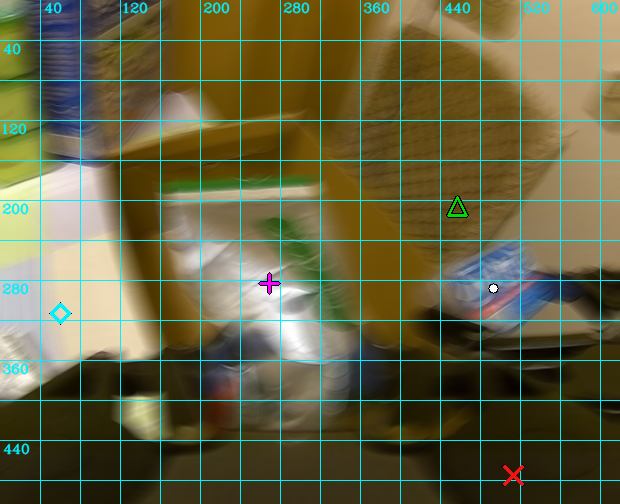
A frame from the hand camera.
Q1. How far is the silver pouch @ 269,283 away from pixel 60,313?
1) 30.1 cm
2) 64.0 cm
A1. 1

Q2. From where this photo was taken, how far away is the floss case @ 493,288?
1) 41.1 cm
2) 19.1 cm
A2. 2

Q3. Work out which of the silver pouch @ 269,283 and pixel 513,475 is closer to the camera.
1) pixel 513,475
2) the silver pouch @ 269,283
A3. 1

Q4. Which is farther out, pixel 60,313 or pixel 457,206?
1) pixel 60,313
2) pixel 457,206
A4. 2

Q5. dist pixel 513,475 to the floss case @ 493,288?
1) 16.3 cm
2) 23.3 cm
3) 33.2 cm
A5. 1

